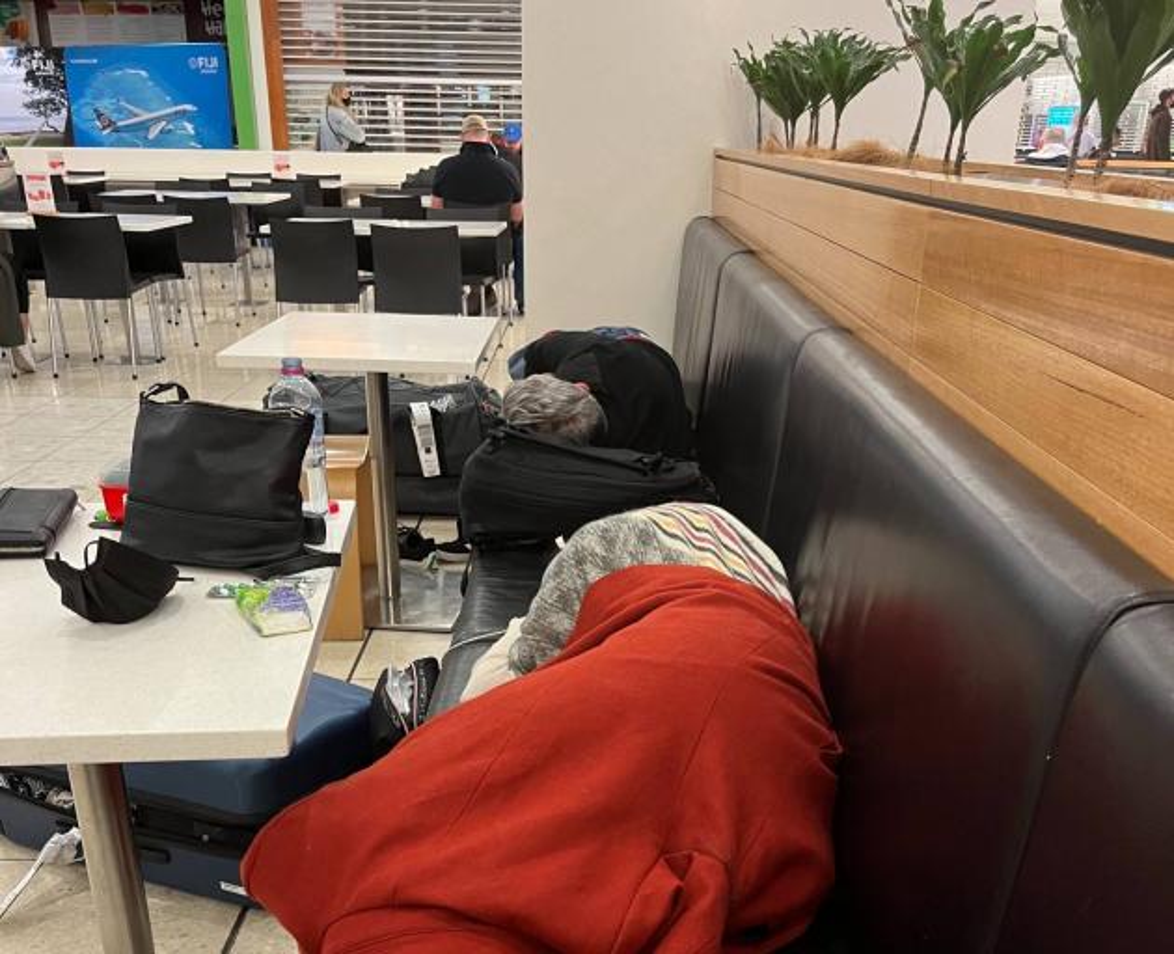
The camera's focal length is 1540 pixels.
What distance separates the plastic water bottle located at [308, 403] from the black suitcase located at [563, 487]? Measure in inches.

27.4 in

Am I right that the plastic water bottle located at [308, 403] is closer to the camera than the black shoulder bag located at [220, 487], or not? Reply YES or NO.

NO

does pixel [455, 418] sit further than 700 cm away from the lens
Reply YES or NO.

NO

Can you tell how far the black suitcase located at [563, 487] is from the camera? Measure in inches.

125.0 in

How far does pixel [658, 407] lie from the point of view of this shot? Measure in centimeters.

358.3 cm

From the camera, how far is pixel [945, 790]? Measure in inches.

79.0 in

